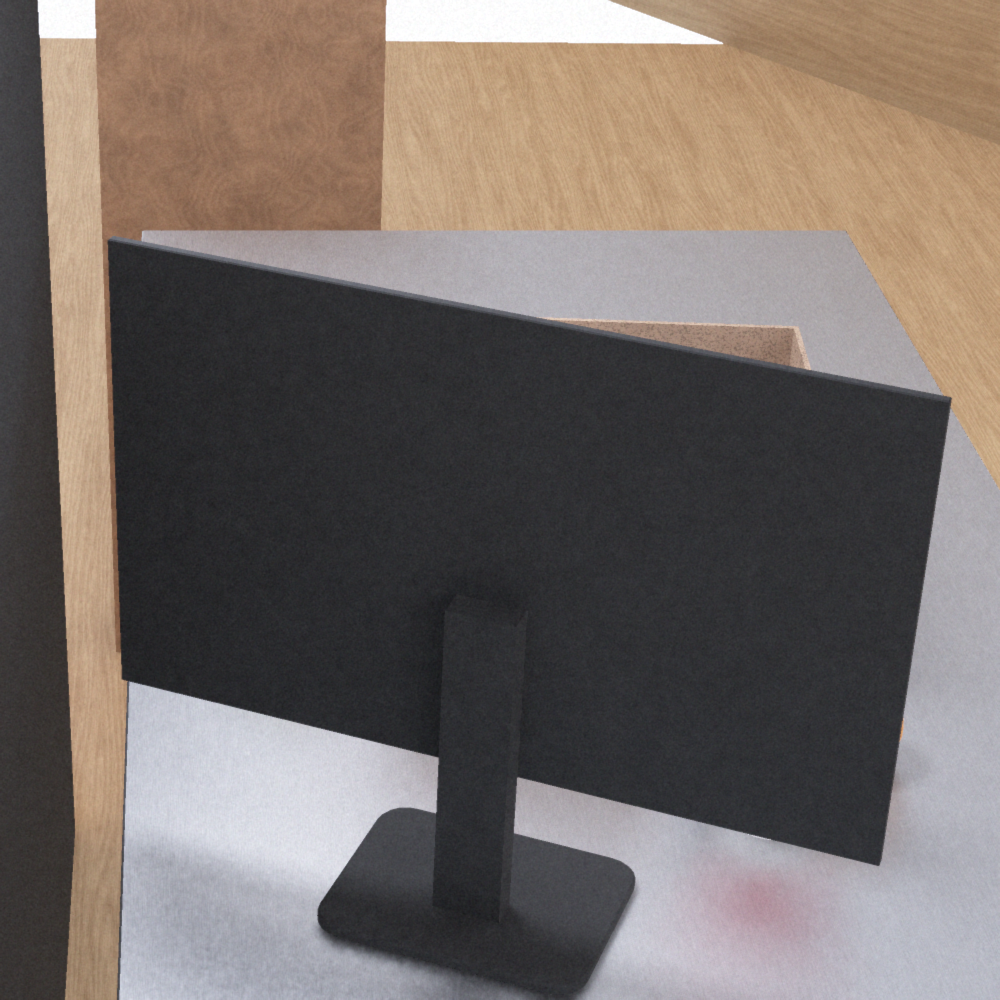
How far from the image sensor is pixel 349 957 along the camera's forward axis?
188.3 centimetres

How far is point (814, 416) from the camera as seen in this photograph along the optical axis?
1654mm

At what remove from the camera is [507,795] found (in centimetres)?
185.6

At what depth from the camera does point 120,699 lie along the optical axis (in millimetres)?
3819

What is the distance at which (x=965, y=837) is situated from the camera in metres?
2.054

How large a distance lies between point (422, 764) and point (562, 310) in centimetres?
94.7

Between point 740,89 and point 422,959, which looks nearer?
point 422,959

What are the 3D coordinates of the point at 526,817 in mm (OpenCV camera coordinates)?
(22, 263, 2050)

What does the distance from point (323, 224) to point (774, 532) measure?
2.004m

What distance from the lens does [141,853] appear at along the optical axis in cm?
198.3

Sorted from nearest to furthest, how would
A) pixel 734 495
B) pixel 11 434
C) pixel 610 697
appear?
pixel 734 495 < pixel 610 697 < pixel 11 434

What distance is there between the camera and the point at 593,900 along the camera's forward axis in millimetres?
1942

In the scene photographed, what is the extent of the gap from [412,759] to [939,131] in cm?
439.5

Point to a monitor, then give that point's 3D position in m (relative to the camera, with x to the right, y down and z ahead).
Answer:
[517, 578], at (0.013, 0.057, 1.794)

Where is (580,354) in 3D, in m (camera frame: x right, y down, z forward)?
(0.055, -0.100, 1.693)

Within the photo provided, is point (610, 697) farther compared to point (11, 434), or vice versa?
point (11, 434)

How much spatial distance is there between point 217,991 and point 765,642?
0.488 meters

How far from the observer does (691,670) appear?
177.8 cm
